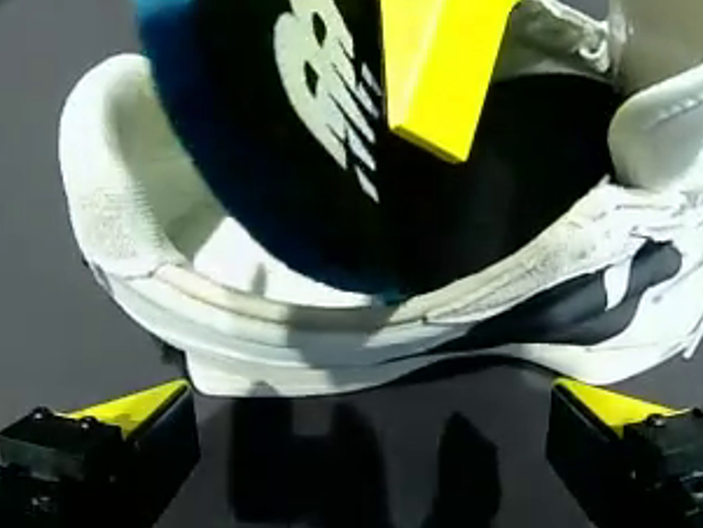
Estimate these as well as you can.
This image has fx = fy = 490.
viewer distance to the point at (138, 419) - 3.5 in
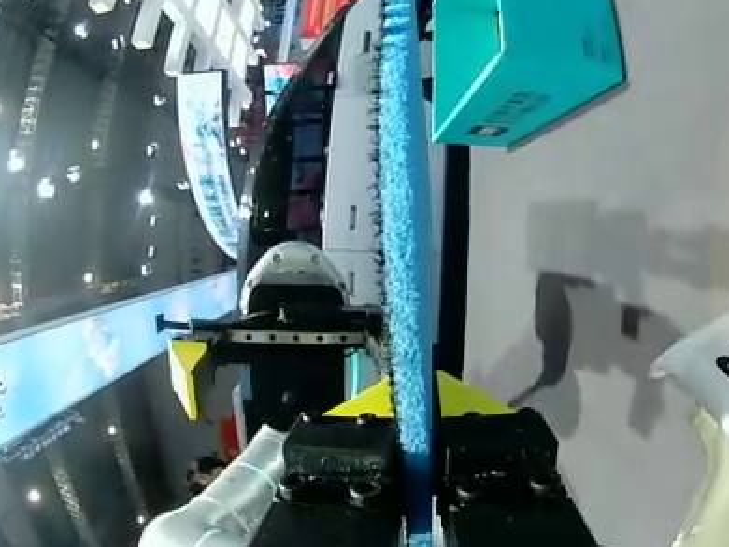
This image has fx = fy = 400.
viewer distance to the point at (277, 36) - 254.6 in
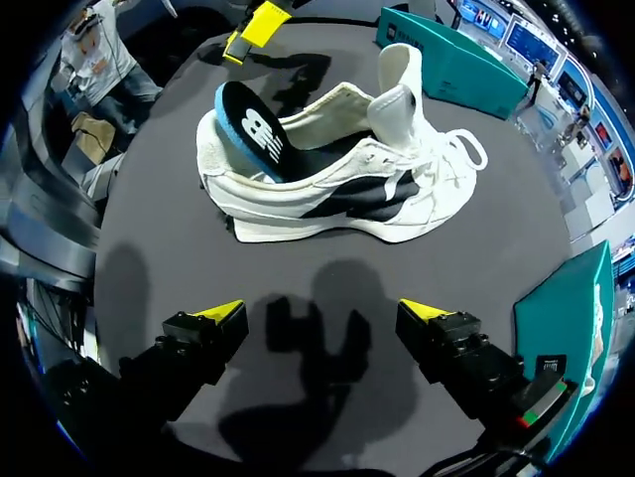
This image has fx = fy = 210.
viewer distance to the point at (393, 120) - 4.1 in
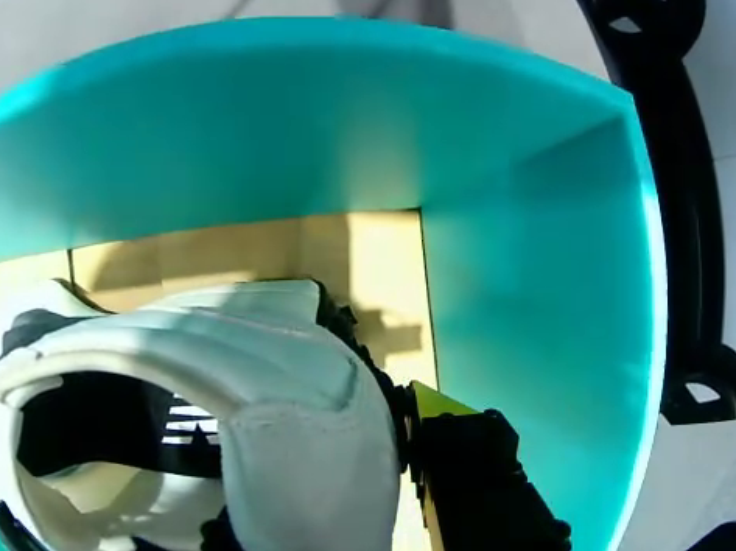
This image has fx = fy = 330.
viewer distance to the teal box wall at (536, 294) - 4.0 in
